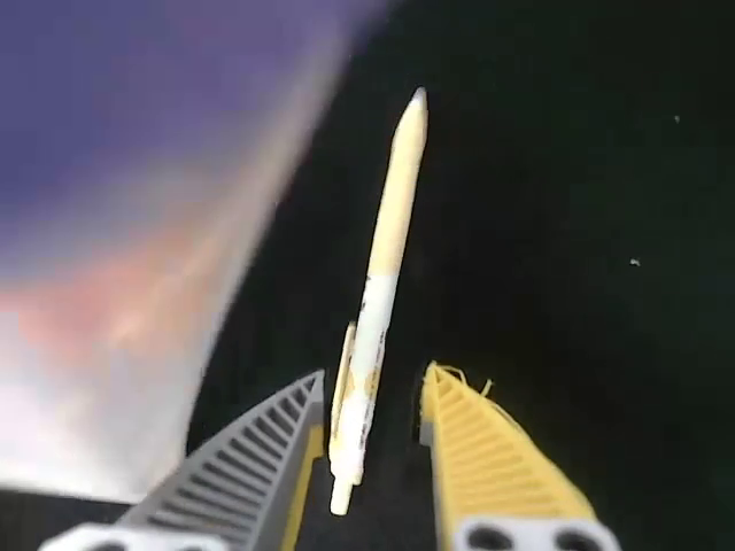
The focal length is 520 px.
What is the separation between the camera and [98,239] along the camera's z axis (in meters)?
0.210

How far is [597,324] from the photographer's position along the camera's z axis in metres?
0.175

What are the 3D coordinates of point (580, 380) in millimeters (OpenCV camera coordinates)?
(71, 34, 172)

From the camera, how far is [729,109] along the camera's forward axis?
0.573 ft

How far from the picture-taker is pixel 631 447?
0.162 m

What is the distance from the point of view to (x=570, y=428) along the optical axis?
17.0 cm

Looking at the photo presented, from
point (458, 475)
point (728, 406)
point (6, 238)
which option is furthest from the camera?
point (6, 238)

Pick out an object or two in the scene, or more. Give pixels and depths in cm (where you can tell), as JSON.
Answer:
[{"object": "pouch", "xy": [139, 230], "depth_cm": 20.9}, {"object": "pen", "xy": [379, 299]}, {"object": "black bench", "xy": [574, 172], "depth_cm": 19.0}]

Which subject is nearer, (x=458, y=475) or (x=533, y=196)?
(x=458, y=475)

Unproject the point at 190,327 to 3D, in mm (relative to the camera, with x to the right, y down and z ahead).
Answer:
(-70, 20, 206)

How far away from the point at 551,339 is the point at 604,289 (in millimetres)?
24

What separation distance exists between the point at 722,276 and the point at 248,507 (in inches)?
6.21

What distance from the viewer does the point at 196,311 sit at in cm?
20.6

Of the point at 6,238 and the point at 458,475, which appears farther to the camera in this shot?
the point at 6,238

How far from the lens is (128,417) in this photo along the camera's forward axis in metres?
0.204

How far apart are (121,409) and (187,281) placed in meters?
0.056

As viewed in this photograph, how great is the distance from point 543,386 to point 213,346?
0.125 m

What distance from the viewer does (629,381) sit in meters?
0.167
